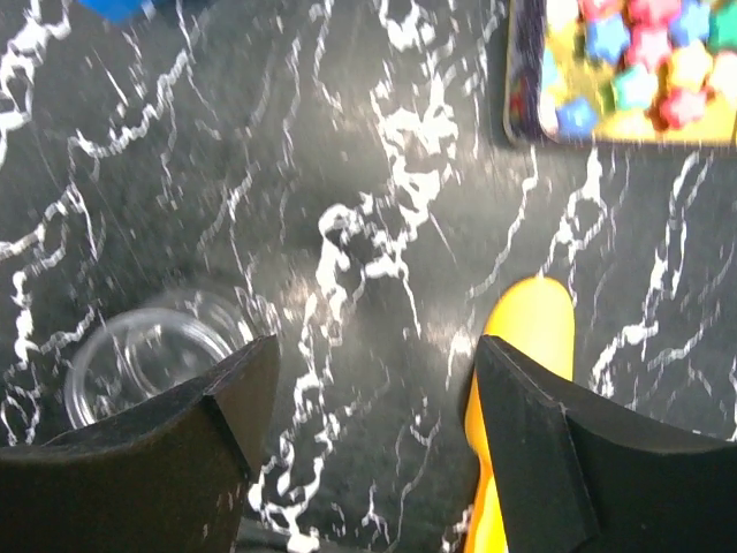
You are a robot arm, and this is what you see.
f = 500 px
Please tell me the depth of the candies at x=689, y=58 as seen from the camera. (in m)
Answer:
It's 0.257m away.
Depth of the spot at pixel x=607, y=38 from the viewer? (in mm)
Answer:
I'd say 253mm.
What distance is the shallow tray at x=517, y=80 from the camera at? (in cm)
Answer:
Roughly 25.3cm from the viewpoint.
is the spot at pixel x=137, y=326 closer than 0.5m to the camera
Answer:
Yes.
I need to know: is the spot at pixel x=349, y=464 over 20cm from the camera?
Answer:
Yes.
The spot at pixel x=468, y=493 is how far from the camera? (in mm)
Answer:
Roughly 327mm.
